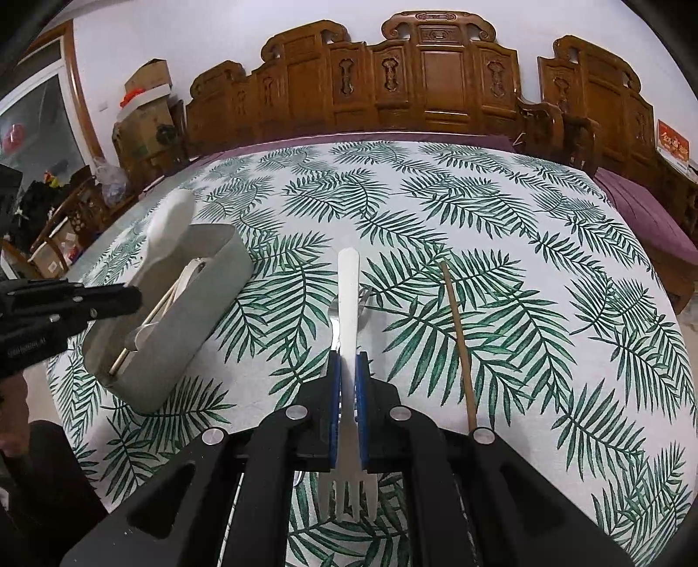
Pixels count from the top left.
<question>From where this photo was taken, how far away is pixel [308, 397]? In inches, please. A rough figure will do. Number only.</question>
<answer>4</answer>
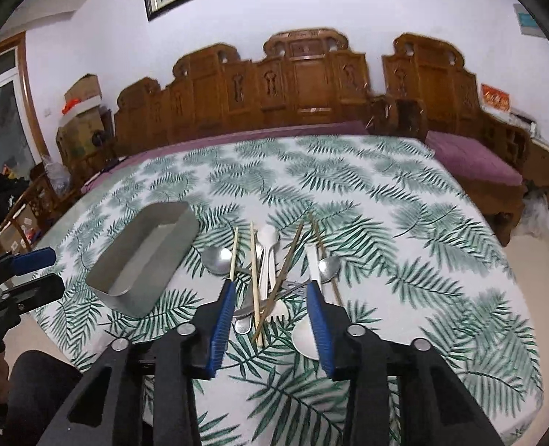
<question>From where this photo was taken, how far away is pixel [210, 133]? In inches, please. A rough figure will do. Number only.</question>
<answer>56</answer>
